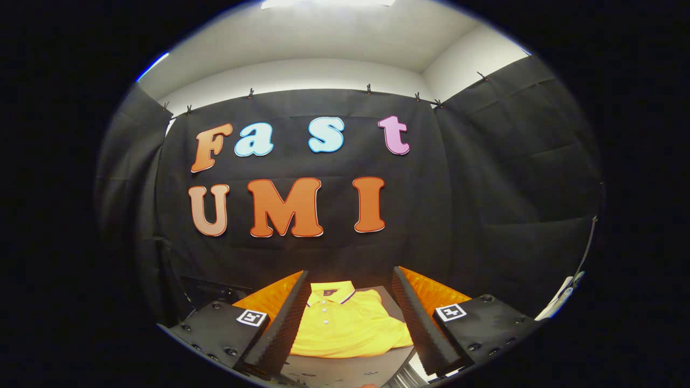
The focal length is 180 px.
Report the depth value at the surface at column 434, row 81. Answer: Roughly 121 centimetres
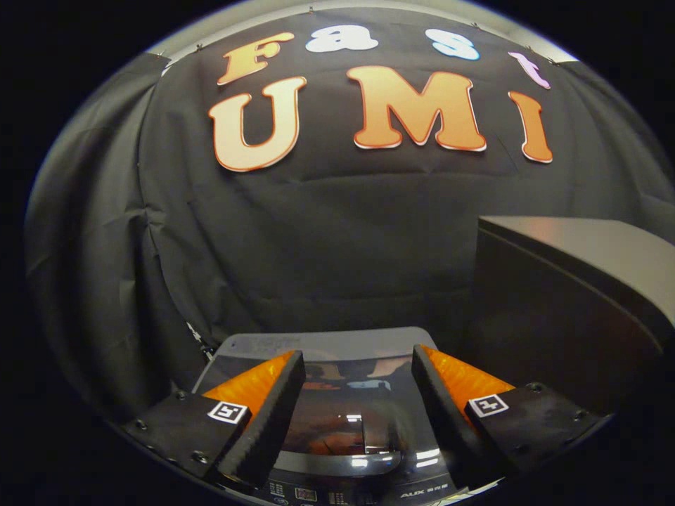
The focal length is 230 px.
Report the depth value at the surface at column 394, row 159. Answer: Roughly 51 centimetres
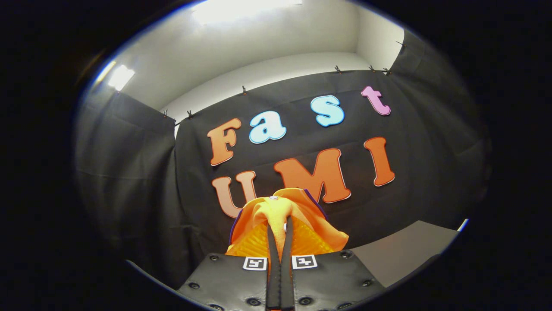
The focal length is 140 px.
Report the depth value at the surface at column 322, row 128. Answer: Roughly 34 centimetres
